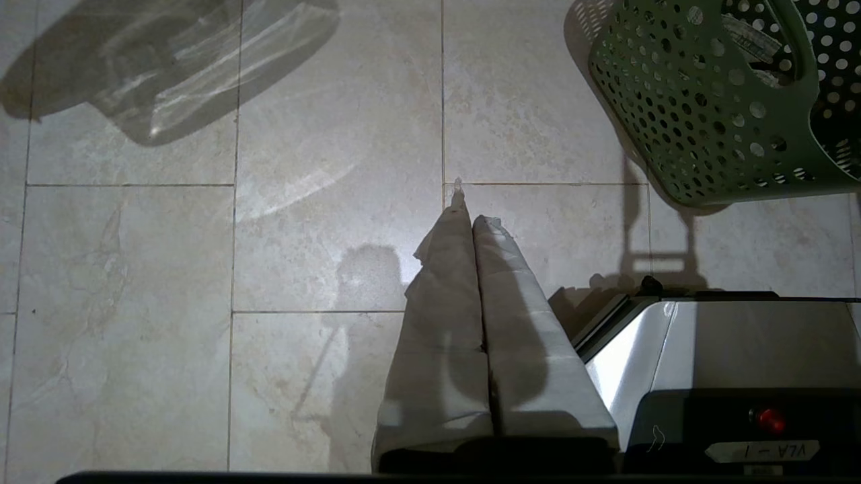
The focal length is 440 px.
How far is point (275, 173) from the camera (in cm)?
69.4
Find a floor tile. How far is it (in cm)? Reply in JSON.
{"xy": [121, 395], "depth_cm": 66.5}
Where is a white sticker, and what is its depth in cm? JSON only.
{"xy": [775, 451], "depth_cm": 43.2}
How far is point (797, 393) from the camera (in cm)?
43.3
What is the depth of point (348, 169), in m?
0.70
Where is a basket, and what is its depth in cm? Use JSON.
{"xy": [728, 76], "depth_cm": 43.8}
